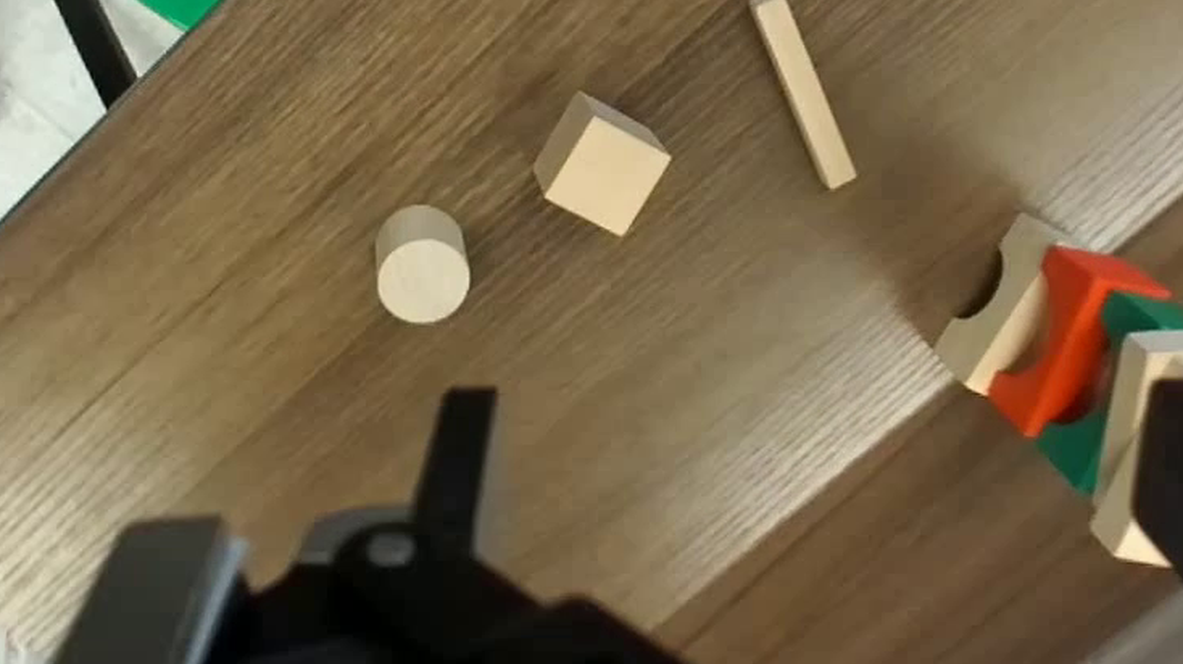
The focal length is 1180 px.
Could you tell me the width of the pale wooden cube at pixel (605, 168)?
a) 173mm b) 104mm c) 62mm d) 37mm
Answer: d)
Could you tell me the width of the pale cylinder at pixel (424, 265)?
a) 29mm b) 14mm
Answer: a)
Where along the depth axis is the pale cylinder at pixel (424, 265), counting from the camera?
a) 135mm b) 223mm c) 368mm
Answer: c)
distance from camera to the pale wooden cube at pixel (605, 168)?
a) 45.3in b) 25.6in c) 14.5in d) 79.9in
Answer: c)
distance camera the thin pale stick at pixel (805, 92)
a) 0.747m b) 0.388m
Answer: b)
